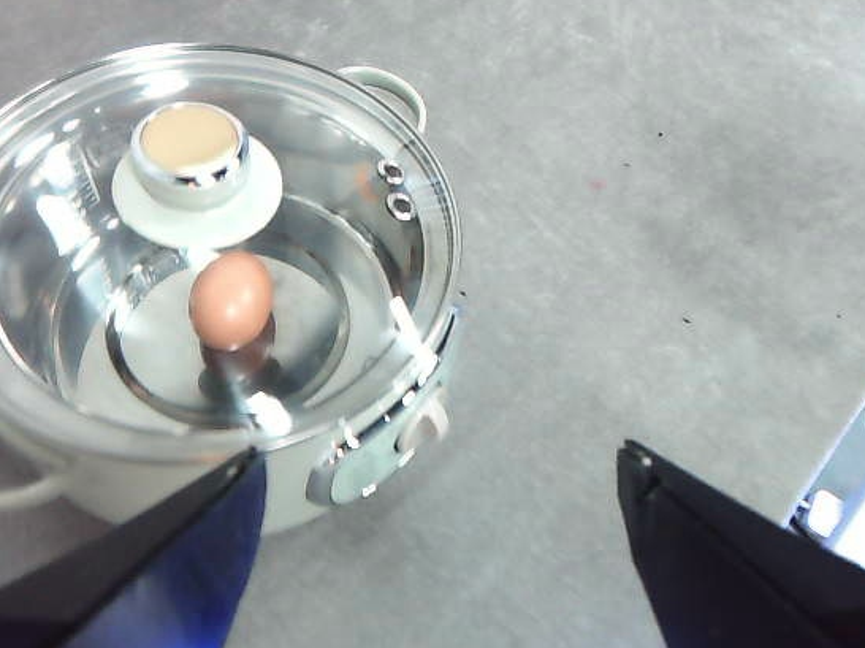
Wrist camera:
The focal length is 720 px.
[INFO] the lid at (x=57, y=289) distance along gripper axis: 0.250 meters
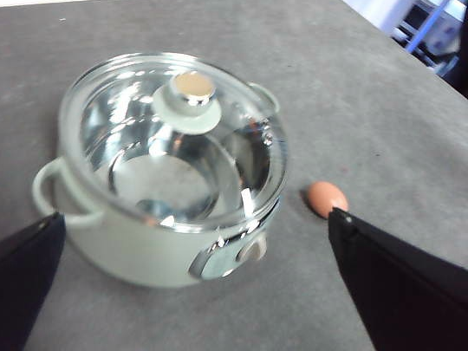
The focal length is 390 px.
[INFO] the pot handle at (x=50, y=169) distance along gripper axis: 0.210 meters
